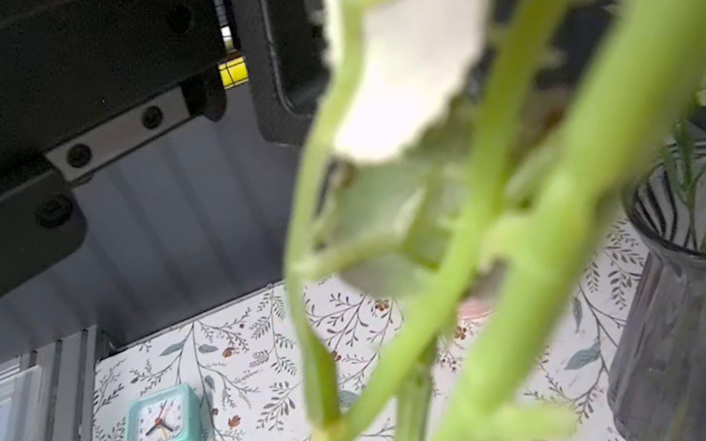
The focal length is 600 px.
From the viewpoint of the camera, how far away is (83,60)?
13.5 centimetres

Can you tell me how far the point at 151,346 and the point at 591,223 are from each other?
26.02 inches

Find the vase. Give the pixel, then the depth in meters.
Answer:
[691, 348], 0.349 meters

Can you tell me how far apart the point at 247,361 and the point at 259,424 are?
0.244 feet

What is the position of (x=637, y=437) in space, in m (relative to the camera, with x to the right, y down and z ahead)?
(0.210, 0.148, 0.420)

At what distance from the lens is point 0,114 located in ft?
0.414

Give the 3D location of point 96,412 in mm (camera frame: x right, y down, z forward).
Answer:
(-254, 179, 610)

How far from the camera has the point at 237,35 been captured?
158 millimetres

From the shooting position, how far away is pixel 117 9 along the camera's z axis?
0.136 m

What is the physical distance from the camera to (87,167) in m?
0.143

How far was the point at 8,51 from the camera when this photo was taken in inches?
4.87

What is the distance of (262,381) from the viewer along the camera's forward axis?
23.01 inches

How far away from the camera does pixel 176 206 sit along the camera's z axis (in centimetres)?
65.6

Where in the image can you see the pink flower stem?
(535, 256)

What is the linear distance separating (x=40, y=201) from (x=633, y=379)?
392 mm
